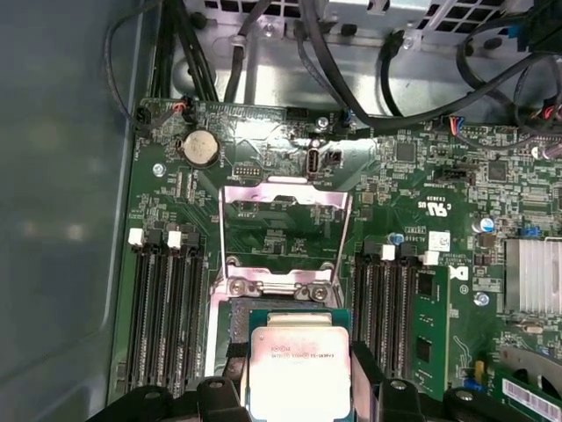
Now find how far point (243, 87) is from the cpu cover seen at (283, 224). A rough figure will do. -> Close to 10 centimetres.
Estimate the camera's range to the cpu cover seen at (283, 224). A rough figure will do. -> Looks like 20 centimetres.
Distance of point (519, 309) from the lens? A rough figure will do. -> 19 centimetres.
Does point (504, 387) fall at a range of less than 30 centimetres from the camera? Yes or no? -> yes
